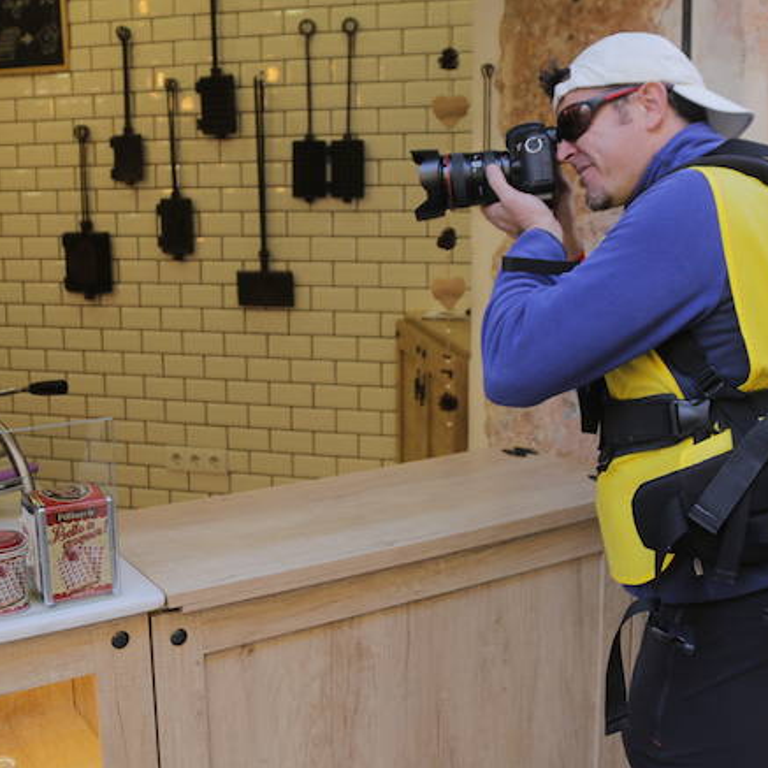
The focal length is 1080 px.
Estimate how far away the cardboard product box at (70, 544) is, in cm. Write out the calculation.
Endpoints: (70, 484), (70, 602)
Actual size ≈ 18.0 cm
Apparent size = 602 - 484 = 118 px
Distance from the camera = focal length × actual size / apparent size = 1080 × 18.0 / 118 = 164.7 cm
